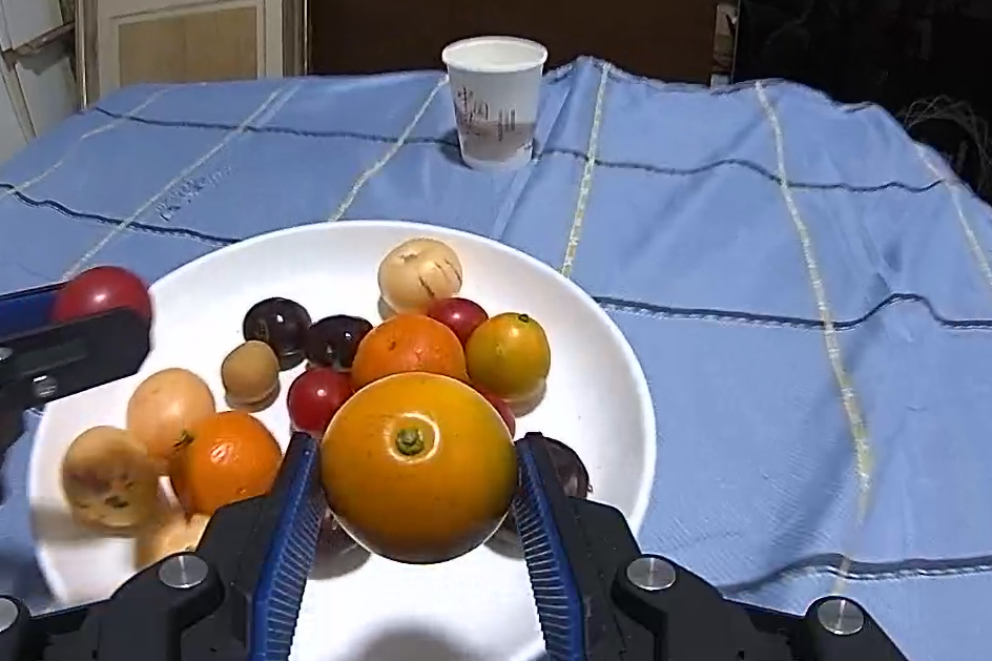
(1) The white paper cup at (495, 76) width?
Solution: A grasp on the white paper cup at (495, 76) requires a jaw opening of about 5.9 cm.
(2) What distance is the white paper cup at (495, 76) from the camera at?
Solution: The distance between the lens and the white paper cup at (495, 76) is 41.2 cm.
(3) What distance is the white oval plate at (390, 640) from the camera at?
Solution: The white oval plate at (390, 640) sits 19.8 cm from the camera.
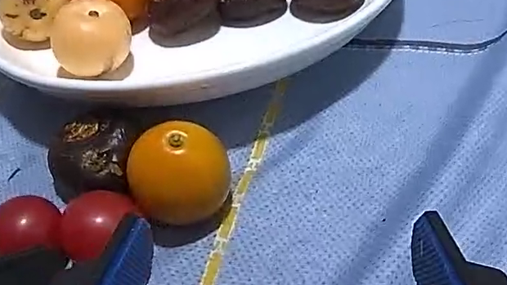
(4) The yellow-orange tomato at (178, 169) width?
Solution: A grasp on the yellow-orange tomato at (178, 169) requires a jaw opening of about 3.6 cm.
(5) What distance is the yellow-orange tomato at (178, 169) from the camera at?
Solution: The distance between the lens and the yellow-orange tomato at (178, 169) is 16.1 cm.
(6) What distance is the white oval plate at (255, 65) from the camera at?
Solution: The white oval plate at (255, 65) sits 19.0 cm from the camera.
